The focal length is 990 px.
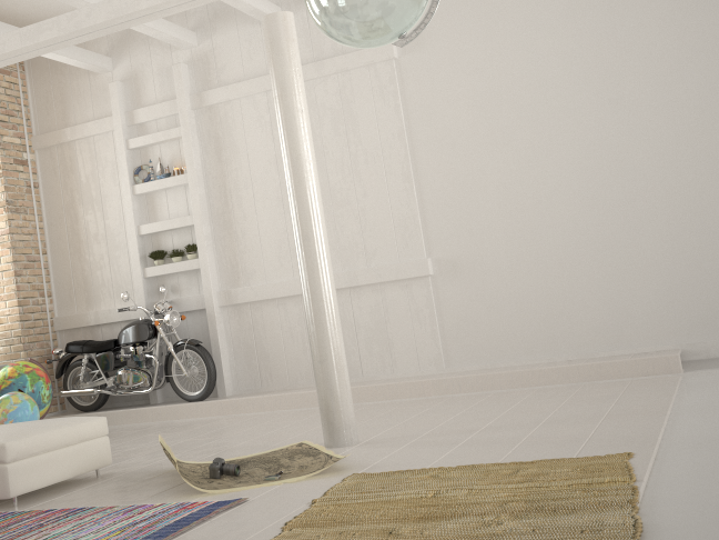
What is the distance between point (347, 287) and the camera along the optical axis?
1038cm

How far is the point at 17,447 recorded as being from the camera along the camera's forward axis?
592 centimetres

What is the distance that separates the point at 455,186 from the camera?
397 inches

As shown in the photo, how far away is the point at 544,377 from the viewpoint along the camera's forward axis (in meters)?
9.27

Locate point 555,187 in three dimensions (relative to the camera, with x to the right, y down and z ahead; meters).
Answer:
(1.83, -0.79, 9.80)

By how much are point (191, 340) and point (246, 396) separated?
2.72ft

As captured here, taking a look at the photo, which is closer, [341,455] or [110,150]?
[341,455]

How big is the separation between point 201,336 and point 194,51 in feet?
10.6

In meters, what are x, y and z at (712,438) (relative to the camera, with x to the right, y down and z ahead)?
(1.86, 0.89, 5.73)

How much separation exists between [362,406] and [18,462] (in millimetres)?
4289

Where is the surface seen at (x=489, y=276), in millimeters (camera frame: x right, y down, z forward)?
(1245, 52, 10001)

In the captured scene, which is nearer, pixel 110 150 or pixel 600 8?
pixel 600 8

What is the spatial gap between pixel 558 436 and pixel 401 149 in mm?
4592

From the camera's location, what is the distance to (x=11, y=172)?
11.2 meters

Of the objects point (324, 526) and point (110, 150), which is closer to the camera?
point (324, 526)

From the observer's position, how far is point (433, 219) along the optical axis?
10173 millimetres

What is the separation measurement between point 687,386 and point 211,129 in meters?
5.52

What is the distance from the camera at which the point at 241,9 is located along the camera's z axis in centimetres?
994

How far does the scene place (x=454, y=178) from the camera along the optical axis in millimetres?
10096

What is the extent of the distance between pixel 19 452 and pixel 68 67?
682 centimetres

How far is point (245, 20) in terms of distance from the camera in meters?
10.8

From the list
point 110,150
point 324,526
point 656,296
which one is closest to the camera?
point 324,526

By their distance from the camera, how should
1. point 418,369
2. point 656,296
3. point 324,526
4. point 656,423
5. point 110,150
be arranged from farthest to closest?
point 110,150 → point 418,369 → point 656,296 → point 656,423 → point 324,526
